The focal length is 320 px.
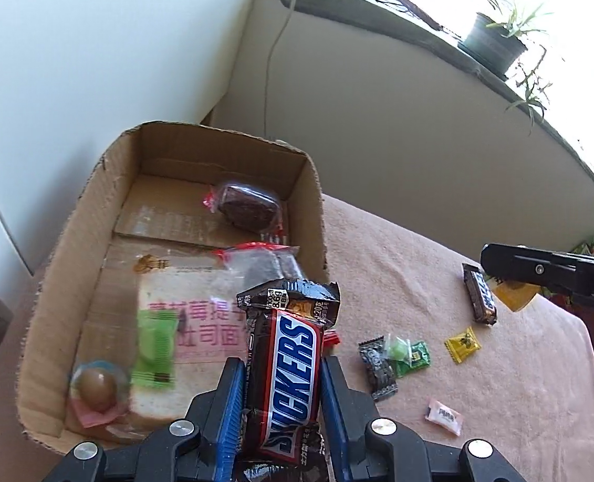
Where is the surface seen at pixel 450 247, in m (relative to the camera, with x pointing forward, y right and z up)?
(0.928, 0.479, -0.008)

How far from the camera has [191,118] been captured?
1.754ft

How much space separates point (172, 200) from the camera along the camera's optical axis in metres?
0.280

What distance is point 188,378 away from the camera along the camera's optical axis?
0.161m

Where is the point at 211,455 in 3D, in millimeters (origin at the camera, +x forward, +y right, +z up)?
(63, -21, -51)

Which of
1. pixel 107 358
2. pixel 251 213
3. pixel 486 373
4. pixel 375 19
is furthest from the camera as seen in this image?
pixel 375 19

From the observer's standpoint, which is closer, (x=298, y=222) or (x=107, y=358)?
(x=107, y=358)

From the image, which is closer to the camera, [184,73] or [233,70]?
[184,73]

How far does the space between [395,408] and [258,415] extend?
0.615 ft

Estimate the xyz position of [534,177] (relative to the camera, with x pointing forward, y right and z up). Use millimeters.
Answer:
(692, 643, 195)

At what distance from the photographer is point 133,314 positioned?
8.14 inches

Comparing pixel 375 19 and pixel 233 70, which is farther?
pixel 233 70

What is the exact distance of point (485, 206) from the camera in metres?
0.797

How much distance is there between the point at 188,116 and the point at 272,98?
242 mm

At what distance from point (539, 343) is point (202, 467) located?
482 millimetres

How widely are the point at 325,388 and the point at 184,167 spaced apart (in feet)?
0.847

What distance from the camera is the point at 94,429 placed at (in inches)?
5.69

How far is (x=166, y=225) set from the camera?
260mm

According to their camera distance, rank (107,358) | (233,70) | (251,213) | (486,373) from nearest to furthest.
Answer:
(107,358) < (251,213) < (486,373) < (233,70)

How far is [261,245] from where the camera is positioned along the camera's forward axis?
0.212 metres

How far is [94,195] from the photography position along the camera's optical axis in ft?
0.662

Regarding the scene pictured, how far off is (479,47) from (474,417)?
0.729 metres

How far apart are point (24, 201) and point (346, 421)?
0.796ft
